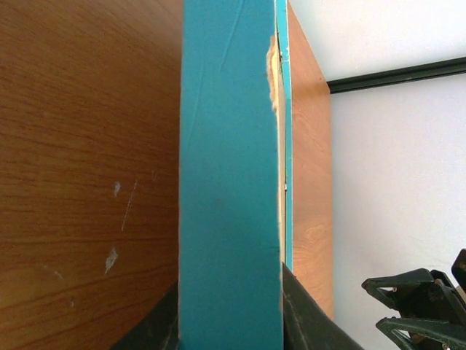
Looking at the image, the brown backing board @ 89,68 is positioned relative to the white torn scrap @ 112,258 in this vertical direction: up.
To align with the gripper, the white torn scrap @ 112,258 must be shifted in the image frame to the right.
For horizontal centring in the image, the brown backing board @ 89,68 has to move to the right.
